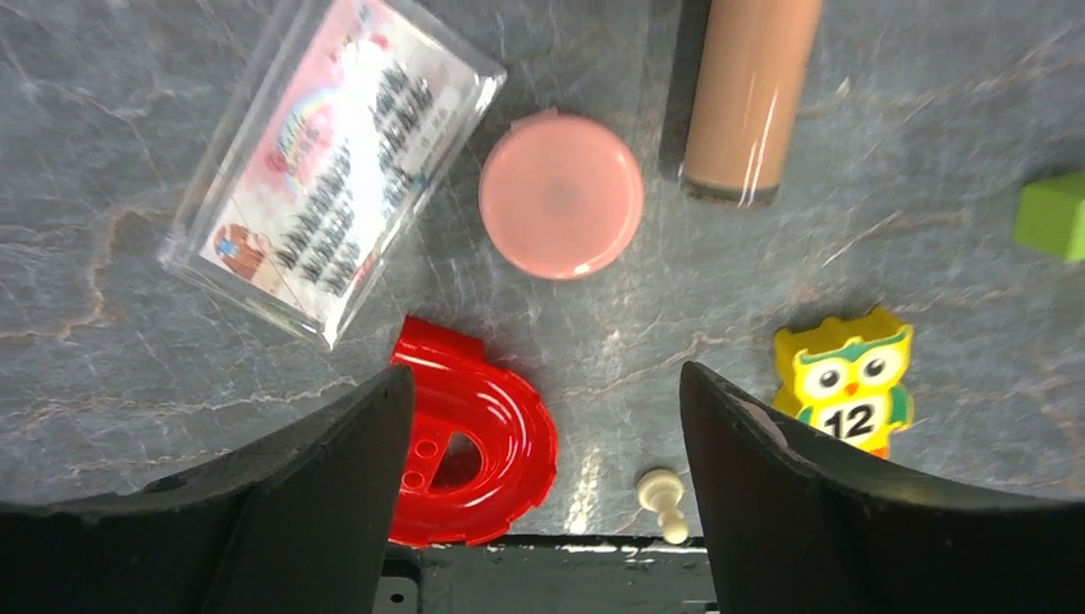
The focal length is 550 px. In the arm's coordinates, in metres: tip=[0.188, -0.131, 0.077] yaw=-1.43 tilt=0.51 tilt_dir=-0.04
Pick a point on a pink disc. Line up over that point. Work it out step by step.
Pink disc: pixel (563, 184)
Spot straight below the gripper: (526, 292)
Error right in the picture ≈ 0.011 m
Error up in the picture ≈ 0.043 m
Picture right, in the arm's axes = (cos(yaw), sin(yaw)) = (cos(-1.43), sin(-1.43)) = (0.140, -0.990)
Picture up, in the arm's axes = (-sin(yaw), cos(yaw)) = (0.990, 0.140)
Move = error right × picture right + error up × picture up = 0.011 × (0.140, -0.990) + 0.043 × (0.990, 0.140) = (0.044, -0.005) m
Target = tip + move = (0.188, -0.131) + (0.044, -0.005) = (0.232, -0.136) m
Distance to move = √(0.044² + (-0.005)²) = 0.044 m
Lined up before the move (within 0.02 m)? 0.044 ≥ 0.02, so no
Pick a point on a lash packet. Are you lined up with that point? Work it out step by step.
Lash packet: pixel (367, 90)
Spot straight below the gripper: (526, 292)
Error right in the picture ≈ -0.050 m
Error up in the picture ≈ 0.072 m
Picture right, in the arm's axes = (cos(yaw), sin(yaw)) = (cos(-1.43), sin(-1.43)) = (0.140, -0.990)
Picture up, in the arm's axes = (-sin(yaw), cos(yaw)) = (0.990, 0.140)
Move = error right × picture right + error up × picture up = -0.050 × (0.140, -0.990) + 0.072 × (0.990, 0.140) = (0.064, 0.060) m
Target = tip + move = (0.188, -0.131) + (0.064, 0.060) = (0.252, -0.071) m
Distance to move = √(0.064² + 0.060²) = 0.088 m
Lined up (within 0.02 m)? 0.088 ≥ 0.02, so no
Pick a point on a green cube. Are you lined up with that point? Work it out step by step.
Green cube: pixel (1049, 230)
Spot straight below the gripper: (526, 292)
Error right in the picture ≈ 0.197 m
Error up in the picture ≈ 0.023 m
Picture right, in the arm's axes = (cos(yaw), sin(yaw)) = (cos(-1.43), sin(-1.43)) = (0.140, -0.990)
Picture up, in the arm's axes = (-sin(yaw), cos(yaw)) = (0.990, 0.140)
Move = error right × picture right + error up × picture up = 0.197 × (0.140, -0.990) + 0.023 × (0.990, 0.140) = (0.050, -0.192) m
Target = tip + move = (0.188, -0.131) + (0.050, -0.192) = (0.238, -0.323) m
Distance to move = √(0.050² + (-0.192)²) = 0.198 m
Lined up (within 0.02 m)? 0.198 ≥ 0.02, so no
